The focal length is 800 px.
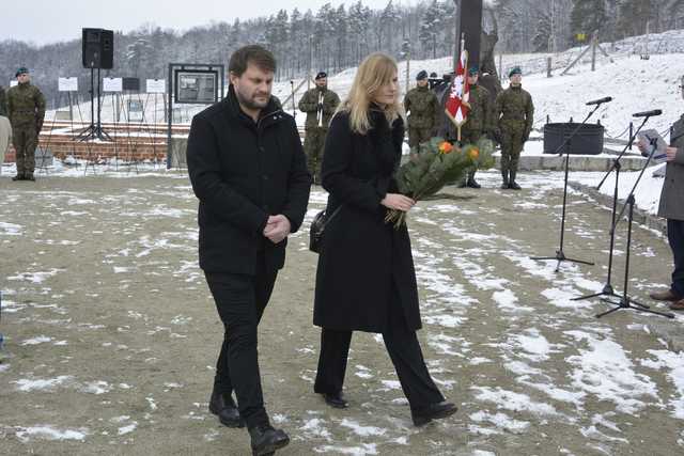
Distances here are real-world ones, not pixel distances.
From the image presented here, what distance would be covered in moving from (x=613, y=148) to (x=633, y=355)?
16.2 m

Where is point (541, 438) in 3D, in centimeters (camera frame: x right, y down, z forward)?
(88, 93, 352)

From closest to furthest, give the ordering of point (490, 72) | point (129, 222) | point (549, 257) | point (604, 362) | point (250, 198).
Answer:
point (250, 198)
point (604, 362)
point (549, 257)
point (129, 222)
point (490, 72)

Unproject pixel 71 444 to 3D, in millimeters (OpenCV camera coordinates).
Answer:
(-1122, 898, 3309)

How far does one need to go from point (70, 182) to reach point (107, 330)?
9.21 m

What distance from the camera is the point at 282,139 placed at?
3.36 metres

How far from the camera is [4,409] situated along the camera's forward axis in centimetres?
366

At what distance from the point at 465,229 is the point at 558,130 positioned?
8.96 m

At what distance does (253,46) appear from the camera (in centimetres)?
327

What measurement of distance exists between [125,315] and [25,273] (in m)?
1.64

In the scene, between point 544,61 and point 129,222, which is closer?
point 129,222

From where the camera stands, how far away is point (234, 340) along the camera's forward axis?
3.22 m

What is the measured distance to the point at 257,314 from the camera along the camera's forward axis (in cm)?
341

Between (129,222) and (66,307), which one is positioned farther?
(129,222)

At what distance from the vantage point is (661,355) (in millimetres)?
4809

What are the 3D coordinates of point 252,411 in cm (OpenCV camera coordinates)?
(-35, 72, 314)

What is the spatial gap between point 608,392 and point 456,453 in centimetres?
121

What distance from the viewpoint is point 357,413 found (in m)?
3.76

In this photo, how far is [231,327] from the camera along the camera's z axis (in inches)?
128

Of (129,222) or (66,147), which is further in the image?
(66,147)

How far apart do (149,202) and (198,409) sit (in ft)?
25.7

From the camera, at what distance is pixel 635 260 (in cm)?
782

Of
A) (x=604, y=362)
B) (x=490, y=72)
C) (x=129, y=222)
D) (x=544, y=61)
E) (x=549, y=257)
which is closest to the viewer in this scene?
(x=604, y=362)
